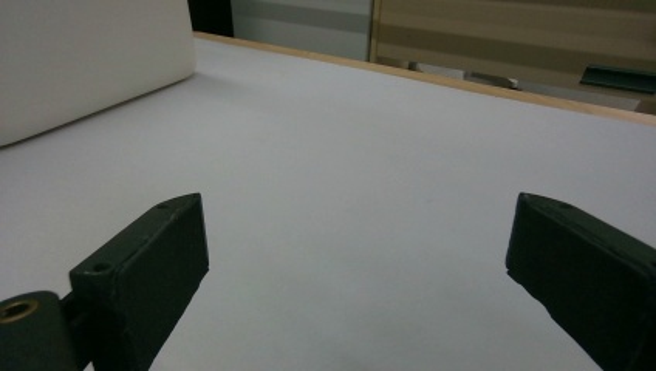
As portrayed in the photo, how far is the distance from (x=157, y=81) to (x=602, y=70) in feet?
4.536

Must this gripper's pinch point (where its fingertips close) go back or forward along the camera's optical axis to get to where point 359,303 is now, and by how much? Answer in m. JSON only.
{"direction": "forward", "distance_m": 0.058}

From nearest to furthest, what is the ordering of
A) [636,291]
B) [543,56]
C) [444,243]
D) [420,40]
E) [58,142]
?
[636,291], [444,243], [58,142], [543,56], [420,40]

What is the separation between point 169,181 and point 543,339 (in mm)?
250

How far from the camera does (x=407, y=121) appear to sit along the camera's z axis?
331 mm

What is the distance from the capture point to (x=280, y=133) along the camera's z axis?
12.14 inches

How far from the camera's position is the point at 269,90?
1.275 feet

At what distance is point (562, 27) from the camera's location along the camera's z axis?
1118 mm

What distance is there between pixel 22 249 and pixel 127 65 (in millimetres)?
216

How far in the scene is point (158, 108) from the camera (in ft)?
1.135

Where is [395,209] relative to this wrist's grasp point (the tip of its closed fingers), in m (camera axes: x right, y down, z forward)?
(0.037, 0.007, 0.115)

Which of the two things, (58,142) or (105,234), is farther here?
(58,142)

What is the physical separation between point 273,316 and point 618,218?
0.231 metres

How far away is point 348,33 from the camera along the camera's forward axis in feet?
4.798

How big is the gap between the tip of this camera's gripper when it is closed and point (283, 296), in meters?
0.084

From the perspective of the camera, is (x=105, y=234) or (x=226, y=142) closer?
(x=105, y=234)

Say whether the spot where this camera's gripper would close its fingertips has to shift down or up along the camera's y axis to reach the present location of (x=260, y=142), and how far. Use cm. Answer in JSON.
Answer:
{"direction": "up", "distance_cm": 4.6}

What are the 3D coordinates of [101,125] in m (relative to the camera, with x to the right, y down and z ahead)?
(-0.214, -0.057, 0.316)

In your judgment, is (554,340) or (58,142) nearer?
(554,340)

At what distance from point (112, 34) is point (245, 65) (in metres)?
0.169

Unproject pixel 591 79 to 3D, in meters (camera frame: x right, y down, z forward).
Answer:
(0.922, -0.371, 1.157)

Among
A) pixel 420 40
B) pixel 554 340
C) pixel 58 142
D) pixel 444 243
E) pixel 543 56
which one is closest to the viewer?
pixel 554 340

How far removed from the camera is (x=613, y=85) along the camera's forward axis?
1139mm

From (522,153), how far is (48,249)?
347 mm

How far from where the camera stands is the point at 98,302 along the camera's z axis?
5.9cm

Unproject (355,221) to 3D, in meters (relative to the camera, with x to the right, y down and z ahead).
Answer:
(0.018, 0.023, 0.217)

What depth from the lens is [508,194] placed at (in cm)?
24.2
